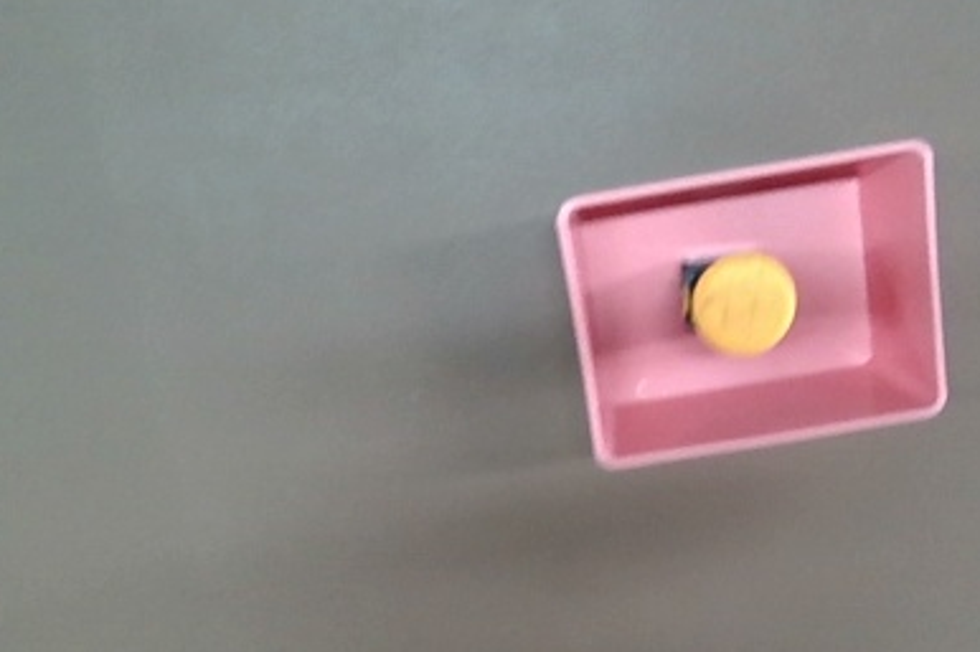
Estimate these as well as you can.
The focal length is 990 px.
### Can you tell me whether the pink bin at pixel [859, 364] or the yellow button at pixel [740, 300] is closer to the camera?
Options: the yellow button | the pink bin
the yellow button

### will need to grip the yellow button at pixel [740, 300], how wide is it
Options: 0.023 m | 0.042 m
0.042 m

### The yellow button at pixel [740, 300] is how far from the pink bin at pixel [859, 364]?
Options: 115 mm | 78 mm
115 mm

